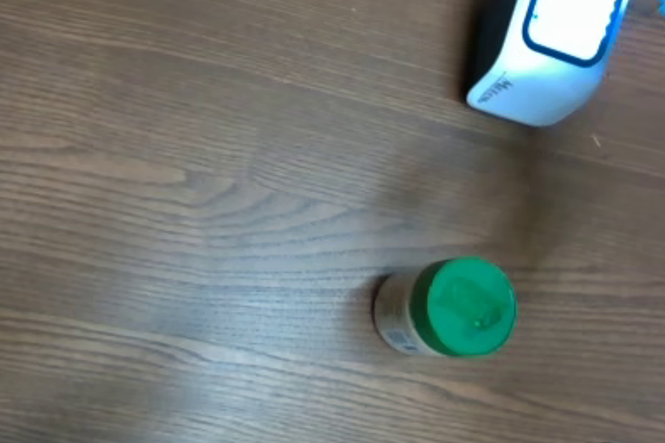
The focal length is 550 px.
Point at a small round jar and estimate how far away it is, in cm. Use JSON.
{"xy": [447, 308], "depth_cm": 35.2}
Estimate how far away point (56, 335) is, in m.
0.381
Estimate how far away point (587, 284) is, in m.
0.476
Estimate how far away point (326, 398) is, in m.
0.417
